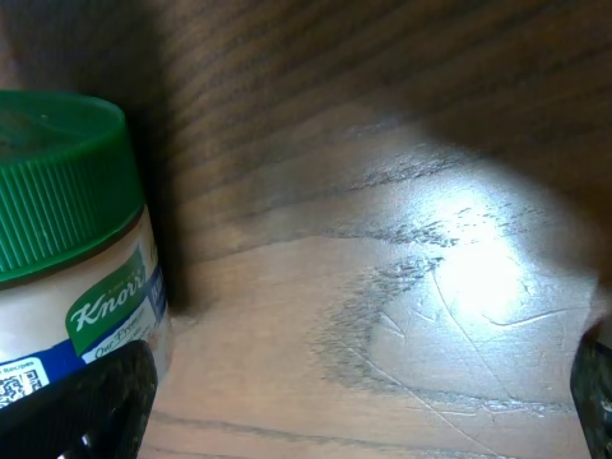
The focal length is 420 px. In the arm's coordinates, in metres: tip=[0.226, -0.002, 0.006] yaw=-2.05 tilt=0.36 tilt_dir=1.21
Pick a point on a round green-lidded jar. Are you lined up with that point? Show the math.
Round green-lidded jar: at (60, 297)
Where the gripper would land: (385, 322)
Offset right in the image ≈ -0.058 m
Offset up in the image ≈ 0.022 m
Image right, in the arm's axes = (cos(yaw), sin(yaw)) = (cos(-2.05), sin(-2.05)) = (-0.461, -0.887)
Image up, in the arm's axes = (-sin(yaw), cos(yaw)) = (0.887, -0.461)
Move = offset right × image right + offset up × image up = -0.058 × (-0.461, -0.887) + 0.022 × (0.887, -0.461) = (0.046, 0.041) m
New position = tip + move = (0.226, -0.002) + (0.046, 0.041) = (0.272, 0.039) m
Distance to move = √(0.046² + 0.041²) = 0.062 m
Lined up (within 0.02 m)? 0.062 ≥ 0.02, so no
